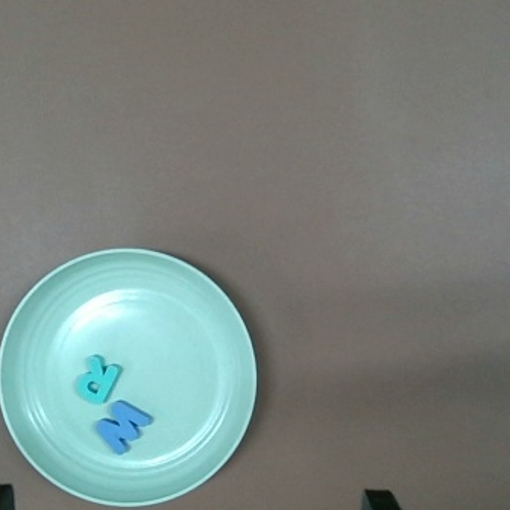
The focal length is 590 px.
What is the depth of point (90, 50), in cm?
46.7
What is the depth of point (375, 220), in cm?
47.5
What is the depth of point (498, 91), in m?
0.472
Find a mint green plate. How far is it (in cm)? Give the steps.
Location: (138, 308)
Endpoints: (127, 249), (127, 504)
Span in the image = 504 − 249 = 255 px
Real span ≈ 19.9 cm
Distance from the camera = focal length × real span ÷ span in the image = 590 × 19.9 ÷ 255 = 46.0 cm
